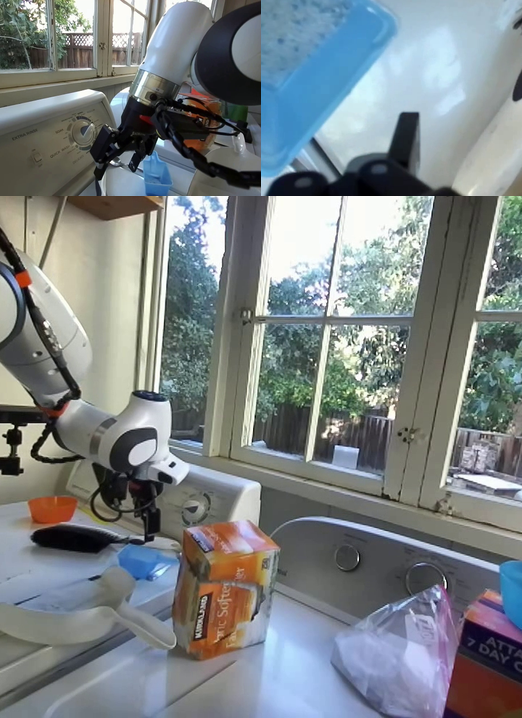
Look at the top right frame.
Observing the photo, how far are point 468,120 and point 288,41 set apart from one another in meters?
0.100

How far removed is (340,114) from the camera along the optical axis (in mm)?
203

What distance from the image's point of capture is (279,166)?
15.7 cm

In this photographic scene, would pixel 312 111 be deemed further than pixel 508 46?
No

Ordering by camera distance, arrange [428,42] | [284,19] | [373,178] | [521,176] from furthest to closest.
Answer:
1. [521,176]
2. [428,42]
3. [284,19]
4. [373,178]

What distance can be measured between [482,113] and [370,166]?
11.7cm

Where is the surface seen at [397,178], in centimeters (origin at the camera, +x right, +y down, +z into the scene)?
(0.2, 2.1, 11.3)

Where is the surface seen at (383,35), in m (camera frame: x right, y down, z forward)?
(-0.003, -0.021, 0.141)

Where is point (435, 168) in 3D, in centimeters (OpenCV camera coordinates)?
(2.5, 3.9, 23.4)

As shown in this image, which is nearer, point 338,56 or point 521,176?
point 338,56

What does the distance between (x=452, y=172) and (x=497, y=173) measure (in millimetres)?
33

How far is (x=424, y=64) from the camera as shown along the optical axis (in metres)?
0.198

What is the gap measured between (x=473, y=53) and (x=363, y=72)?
0.076 metres

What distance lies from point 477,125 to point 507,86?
0.087 feet

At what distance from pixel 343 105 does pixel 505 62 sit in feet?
0.268

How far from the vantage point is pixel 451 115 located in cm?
21.6

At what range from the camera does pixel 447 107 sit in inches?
8.41

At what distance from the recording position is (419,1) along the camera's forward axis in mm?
181

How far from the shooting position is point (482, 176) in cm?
21.7

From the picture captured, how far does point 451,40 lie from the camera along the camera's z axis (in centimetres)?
19.4

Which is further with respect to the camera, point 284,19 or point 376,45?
point 284,19

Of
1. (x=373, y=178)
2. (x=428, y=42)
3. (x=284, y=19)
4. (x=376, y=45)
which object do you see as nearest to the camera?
(x=373, y=178)

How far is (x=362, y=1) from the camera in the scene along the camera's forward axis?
13.5cm
